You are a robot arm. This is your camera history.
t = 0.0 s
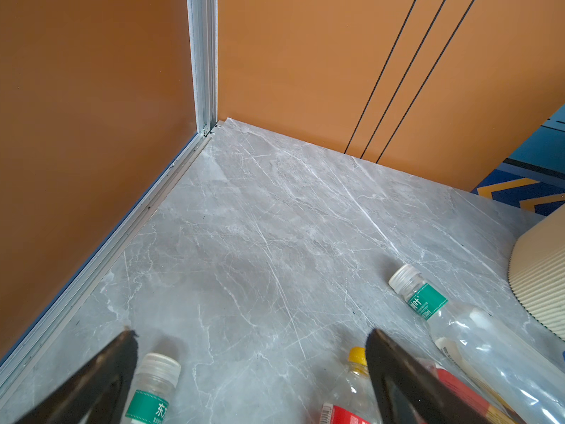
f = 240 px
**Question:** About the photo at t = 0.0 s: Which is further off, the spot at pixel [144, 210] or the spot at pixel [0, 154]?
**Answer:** the spot at pixel [144, 210]

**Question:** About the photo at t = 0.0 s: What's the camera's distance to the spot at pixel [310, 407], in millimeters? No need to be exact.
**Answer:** 260 mm

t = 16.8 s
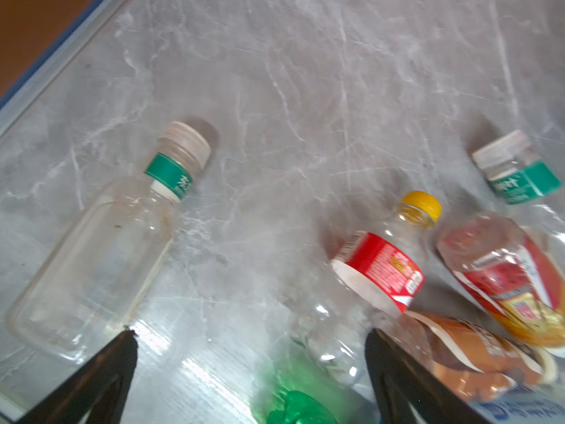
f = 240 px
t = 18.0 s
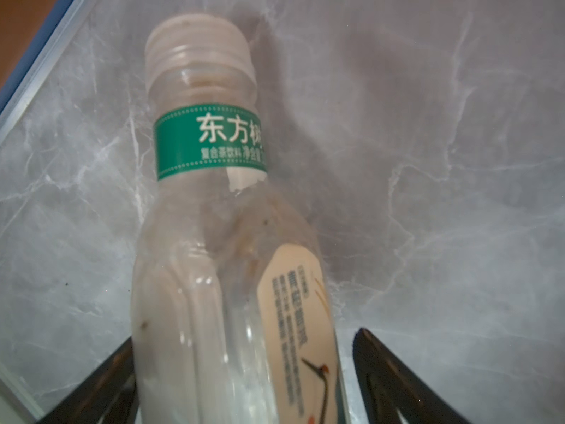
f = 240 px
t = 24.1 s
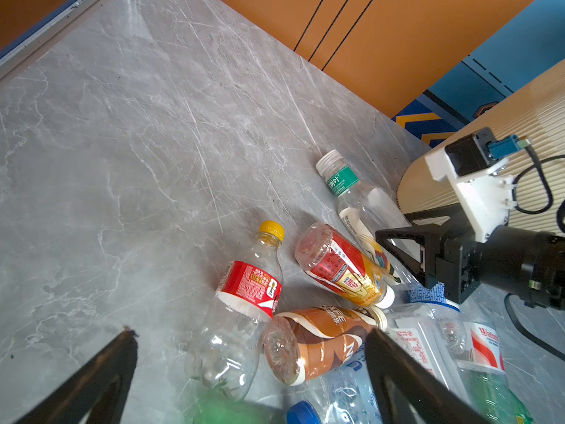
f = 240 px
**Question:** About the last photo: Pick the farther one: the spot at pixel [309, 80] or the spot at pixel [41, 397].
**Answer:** the spot at pixel [309, 80]

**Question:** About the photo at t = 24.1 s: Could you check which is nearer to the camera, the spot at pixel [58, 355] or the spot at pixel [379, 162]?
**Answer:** the spot at pixel [58, 355]

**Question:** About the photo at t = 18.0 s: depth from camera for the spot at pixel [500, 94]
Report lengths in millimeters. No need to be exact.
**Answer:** 113 mm

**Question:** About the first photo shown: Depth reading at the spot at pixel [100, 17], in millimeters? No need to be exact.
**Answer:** 246 mm

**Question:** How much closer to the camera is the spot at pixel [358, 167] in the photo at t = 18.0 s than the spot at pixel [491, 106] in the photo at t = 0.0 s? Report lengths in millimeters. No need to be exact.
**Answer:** 339 mm

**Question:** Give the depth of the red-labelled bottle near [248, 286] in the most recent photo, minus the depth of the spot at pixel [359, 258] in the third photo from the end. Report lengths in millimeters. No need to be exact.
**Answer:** 29 mm

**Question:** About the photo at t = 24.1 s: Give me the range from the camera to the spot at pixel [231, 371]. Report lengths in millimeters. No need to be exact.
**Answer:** 188 mm

